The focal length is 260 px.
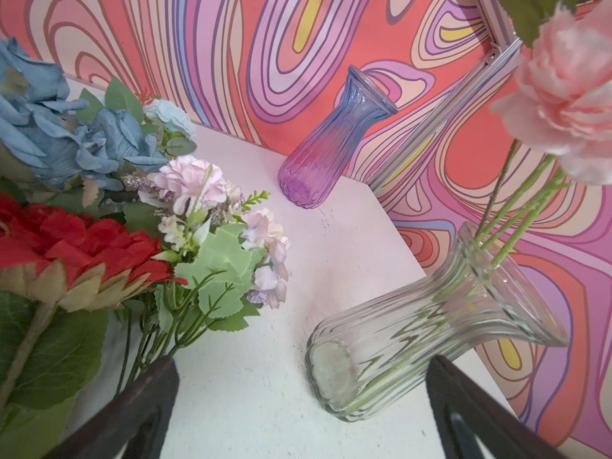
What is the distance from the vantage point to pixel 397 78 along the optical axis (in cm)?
60.3

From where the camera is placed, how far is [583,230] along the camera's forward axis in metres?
0.509

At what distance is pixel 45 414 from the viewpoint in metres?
0.129

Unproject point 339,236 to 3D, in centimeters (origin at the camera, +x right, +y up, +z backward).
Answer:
(6.7, -1.4, -51.8)

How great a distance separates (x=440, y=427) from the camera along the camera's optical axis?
0.288 feet

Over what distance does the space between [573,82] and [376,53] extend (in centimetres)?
50.5

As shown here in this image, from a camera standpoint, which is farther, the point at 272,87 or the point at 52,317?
the point at 272,87

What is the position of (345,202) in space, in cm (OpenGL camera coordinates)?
(9.7, 6.2, -63.2)

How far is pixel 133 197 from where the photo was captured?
0.601ft

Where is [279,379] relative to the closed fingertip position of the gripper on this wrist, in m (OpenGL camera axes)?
(-0.025, -0.096, -0.175)

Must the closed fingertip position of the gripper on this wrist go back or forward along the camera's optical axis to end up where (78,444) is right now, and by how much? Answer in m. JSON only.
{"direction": "back", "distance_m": 0.036}

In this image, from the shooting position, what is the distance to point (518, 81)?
0.131 m

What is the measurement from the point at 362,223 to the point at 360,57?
333 millimetres

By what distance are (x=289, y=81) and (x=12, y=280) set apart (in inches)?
19.95

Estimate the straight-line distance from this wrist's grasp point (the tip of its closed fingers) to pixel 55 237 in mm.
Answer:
113

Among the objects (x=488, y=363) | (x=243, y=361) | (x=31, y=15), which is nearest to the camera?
(x=243, y=361)

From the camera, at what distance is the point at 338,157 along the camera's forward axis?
1.429 ft

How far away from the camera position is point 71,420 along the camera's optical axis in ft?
0.552

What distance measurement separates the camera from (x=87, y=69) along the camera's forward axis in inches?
14.54

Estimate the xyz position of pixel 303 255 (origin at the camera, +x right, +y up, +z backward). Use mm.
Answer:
(-4, -39, -415)

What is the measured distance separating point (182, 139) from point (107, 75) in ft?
0.610

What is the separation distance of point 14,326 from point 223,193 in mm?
118

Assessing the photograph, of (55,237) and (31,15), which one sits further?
(31,15)

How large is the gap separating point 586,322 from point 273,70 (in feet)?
2.437

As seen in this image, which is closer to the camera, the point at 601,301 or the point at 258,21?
the point at 258,21

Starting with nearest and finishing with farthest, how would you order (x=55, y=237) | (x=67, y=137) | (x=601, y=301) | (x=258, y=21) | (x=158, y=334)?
(x=55, y=237) < (x=67, y=137) < (x=158, y=334) < (x=258, y=21) < (x=601, y=301)

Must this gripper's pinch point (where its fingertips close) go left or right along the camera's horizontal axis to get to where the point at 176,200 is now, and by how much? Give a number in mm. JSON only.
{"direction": "left", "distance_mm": 73}
